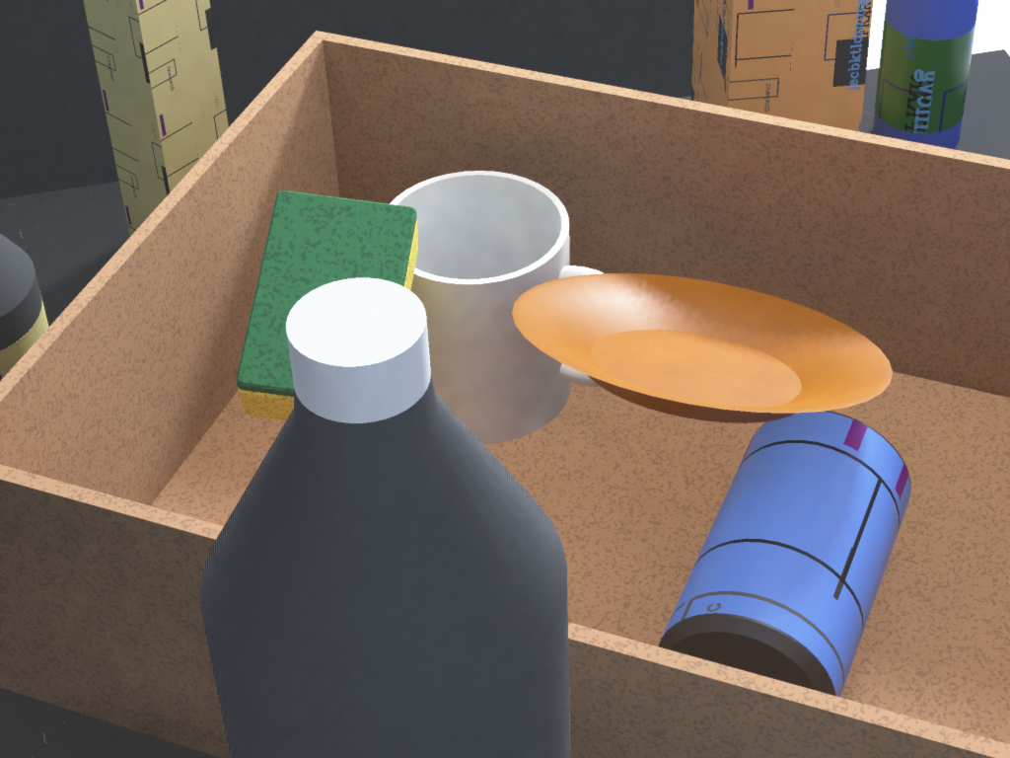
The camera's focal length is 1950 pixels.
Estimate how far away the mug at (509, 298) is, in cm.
84.1
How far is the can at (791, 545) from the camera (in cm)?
71.6
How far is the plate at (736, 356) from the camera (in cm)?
73.2
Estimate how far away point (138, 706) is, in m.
0.720
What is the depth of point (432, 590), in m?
0.431
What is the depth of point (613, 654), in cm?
59.7
